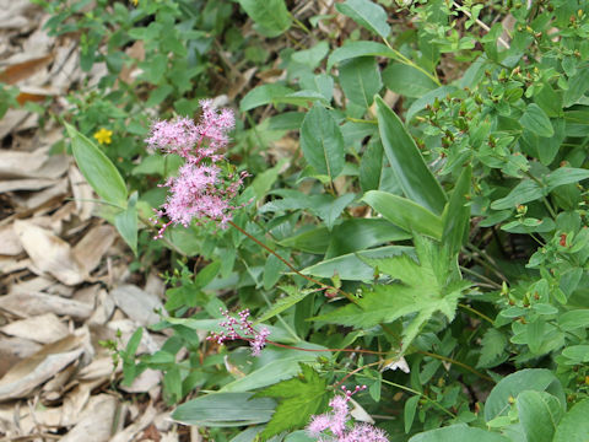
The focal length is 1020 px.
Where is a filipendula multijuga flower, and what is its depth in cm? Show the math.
Location: (196, 168)
Endpoints: (195, 219), (201, 100)
Apparent size = √((201 − 195)² + (219 − 100)²) = 119 px
Actual size ≈ 9.2 cm
Depth = focal length × actual size / apparent size = 1020 × 9.2 / 119 = 78.9 cm
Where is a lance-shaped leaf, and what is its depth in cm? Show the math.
Location: (408, 161)
Endpoints: (376, 97), (437, 214)
Apparent size = √((437 − 376)² + (214 − 97)²) = 132 px
Actual size ≈ 11.1 cm
Depth = focal length × actual size / apparent size = 1020 × 11.1 / 132 = 85.8 cm
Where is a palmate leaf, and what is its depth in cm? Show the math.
Location: (406, 291)
Endpoints: (314, 319), (453, 270)
Apparent size = √((453 − 314)² + (319 − 270)²) = 147 px
Actual size ≈ 10.6 cm
Depth = focal length × actual size / apparent size = 1020 × 10.6 / 147 = 73.6 cm
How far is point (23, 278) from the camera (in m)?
1.284
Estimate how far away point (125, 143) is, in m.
1.228
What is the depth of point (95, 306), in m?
1.239
